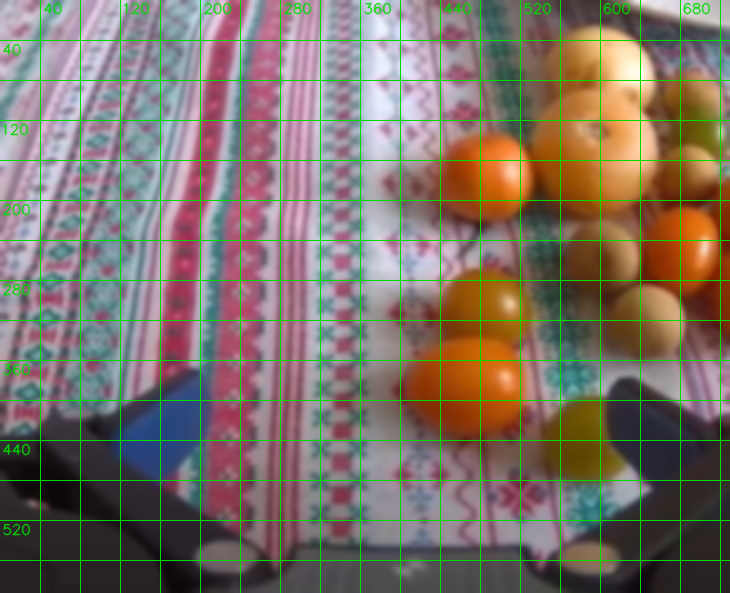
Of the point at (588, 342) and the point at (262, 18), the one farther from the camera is the point at (262, 18).
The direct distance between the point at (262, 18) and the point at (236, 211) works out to 143mm.
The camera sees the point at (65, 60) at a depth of 339mm.
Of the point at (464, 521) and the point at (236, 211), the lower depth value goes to the point at (464, 521).
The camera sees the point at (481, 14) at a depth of 306mm.
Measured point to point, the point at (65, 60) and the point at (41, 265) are 157mm apart.
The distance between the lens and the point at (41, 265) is 265mm.
